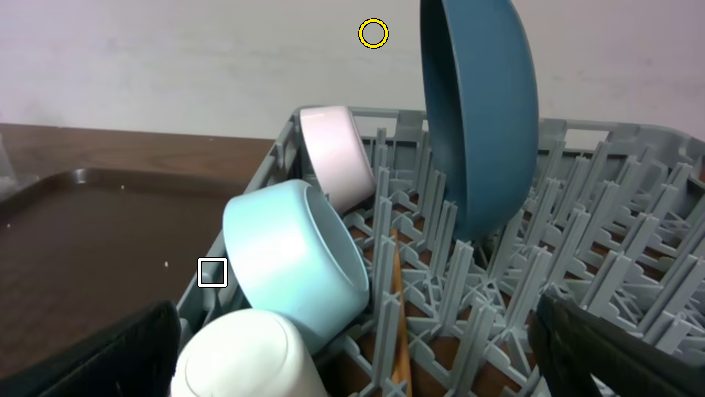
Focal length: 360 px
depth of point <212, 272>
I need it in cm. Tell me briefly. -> That's 21 cm.
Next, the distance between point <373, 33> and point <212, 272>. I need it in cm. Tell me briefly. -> That's roughly 45 cm.
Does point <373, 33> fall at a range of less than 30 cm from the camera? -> No.
